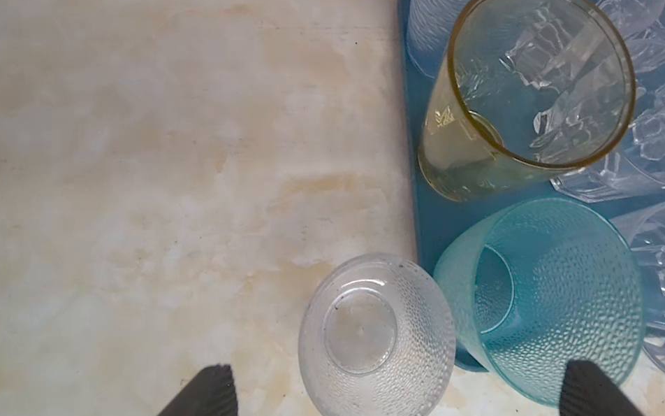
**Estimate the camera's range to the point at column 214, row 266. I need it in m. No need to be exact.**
Approx. 0.30 m

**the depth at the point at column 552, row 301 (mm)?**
Approx. 260 mm

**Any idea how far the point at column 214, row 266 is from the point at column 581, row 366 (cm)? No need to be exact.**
Approx. 24 cm

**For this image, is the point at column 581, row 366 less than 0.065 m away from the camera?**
No

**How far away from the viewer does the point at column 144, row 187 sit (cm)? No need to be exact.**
Approx. 31 cm

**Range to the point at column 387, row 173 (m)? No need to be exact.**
Approx. 0.32 m

